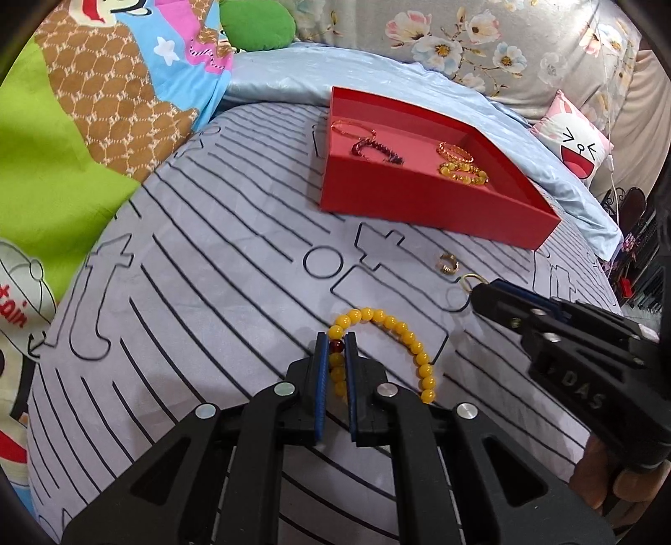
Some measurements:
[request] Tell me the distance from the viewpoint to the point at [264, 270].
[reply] About 15.0 cm.
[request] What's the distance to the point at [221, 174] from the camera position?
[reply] About 20.0 cm.
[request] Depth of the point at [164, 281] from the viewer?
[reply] About 13.0 cm.
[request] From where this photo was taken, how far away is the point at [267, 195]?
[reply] About 19.3 cm.
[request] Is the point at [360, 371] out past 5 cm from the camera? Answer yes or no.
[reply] Yes.
